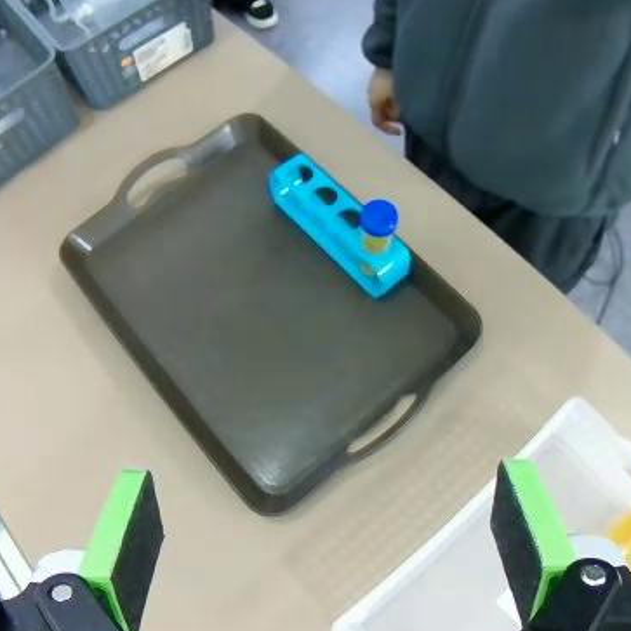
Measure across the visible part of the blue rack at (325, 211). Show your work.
True span ≈ 17.7 cm
Edge pixels: (279, 165), (400, 282)
Span in the image = √((400 − 279)² + (282 − 165)²) = 168 px
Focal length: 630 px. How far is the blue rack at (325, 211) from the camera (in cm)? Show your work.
Distance from the camera = focal length × true span ÷ span in the image = 630 × 17.7 ÷ 168 = 66.4 cm
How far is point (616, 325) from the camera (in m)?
1.592
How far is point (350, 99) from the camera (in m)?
1.940
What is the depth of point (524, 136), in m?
0.620
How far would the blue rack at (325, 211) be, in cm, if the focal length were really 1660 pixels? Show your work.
Distance from the camera = focal length × true span ÷ span in the image = 1660 × 17.7 ÷ 168 = 174.9 cm
